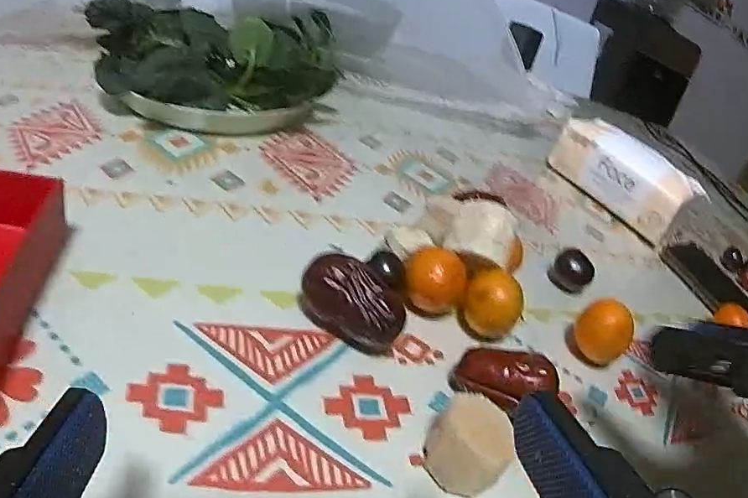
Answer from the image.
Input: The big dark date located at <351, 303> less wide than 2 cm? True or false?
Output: false
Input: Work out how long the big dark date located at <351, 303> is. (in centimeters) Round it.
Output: I'd guess 5 cm.
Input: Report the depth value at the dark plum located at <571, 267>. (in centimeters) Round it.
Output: Its depth is about 30 cm.
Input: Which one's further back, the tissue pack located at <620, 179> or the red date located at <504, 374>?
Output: I'd go with the tissue pack.
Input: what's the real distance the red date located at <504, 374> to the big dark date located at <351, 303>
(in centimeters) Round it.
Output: Approximately 7 cm.
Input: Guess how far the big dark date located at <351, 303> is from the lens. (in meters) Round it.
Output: Its depth is about 0.22 m.
